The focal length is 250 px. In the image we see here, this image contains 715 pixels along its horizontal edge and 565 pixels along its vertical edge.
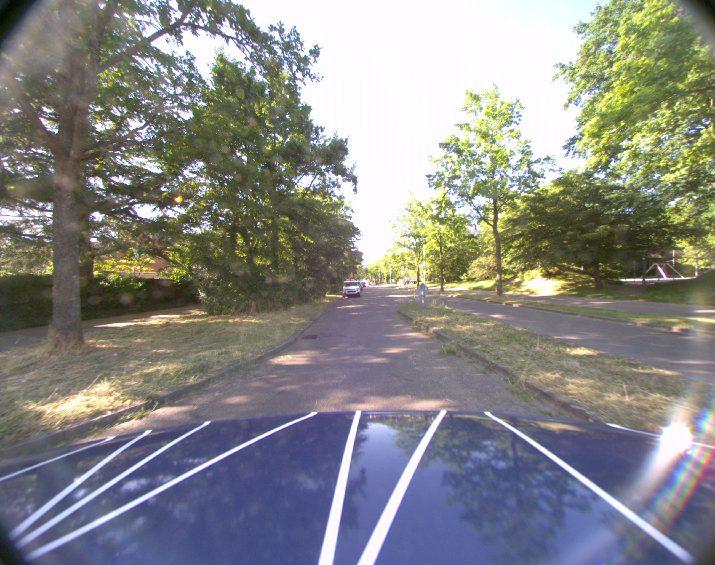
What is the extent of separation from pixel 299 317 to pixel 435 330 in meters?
6.30

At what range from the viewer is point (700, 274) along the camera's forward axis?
54.9 ft

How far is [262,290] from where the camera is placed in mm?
11255

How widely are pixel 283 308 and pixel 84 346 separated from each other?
744 cm

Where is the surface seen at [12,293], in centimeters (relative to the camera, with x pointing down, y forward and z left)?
(35, 1034, 1428)

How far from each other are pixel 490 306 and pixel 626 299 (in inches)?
284

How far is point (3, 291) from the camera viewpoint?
1020 cm

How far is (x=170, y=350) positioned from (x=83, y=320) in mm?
9546

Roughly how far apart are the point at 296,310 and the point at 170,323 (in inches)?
226

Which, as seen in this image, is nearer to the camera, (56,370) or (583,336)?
(56,370)

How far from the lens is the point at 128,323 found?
11.2 m

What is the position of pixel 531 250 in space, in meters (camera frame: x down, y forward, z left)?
(-2.85, 20.54, -14.15)

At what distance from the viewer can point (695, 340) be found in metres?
6.60

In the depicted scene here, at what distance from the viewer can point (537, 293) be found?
20.9 meters

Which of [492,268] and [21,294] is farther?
[492,268]

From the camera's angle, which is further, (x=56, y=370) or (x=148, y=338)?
(x=148, y=338)

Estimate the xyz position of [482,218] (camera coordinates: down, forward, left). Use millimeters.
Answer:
(-4583, 17166, -8451)

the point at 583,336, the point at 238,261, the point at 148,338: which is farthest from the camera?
the point at 238,261

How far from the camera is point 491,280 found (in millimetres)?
36388

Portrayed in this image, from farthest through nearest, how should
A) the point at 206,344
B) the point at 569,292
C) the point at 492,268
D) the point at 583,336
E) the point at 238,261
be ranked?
1. the point at 492,268
2. the point at 569,292
3. the point at 238,261
4. the point at 583,336
5. the point at 206,344

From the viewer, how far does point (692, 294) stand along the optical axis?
13015 mm

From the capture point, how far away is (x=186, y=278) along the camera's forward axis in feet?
63.9

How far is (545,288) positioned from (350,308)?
1768 centimetres
